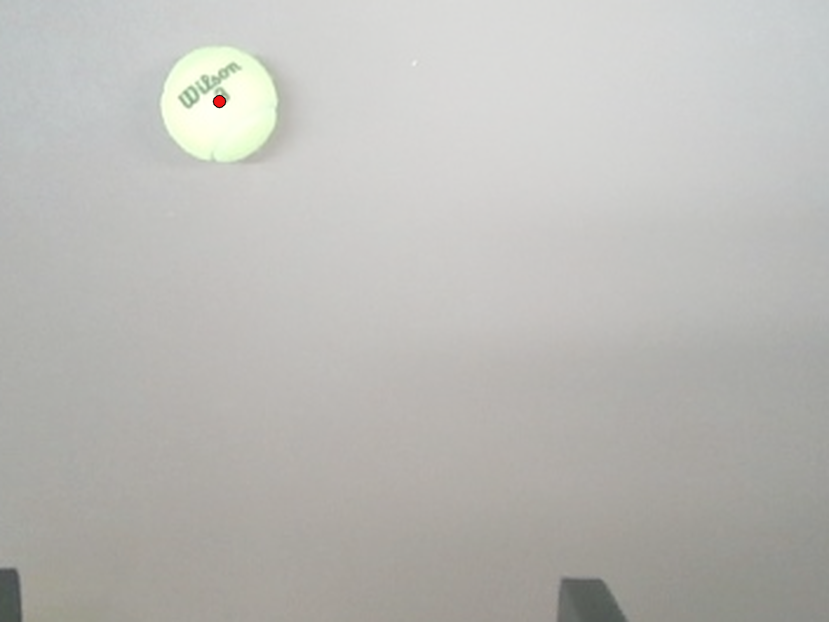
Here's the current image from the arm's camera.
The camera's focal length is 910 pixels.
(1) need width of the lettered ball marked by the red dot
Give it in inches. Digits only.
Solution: 2.7
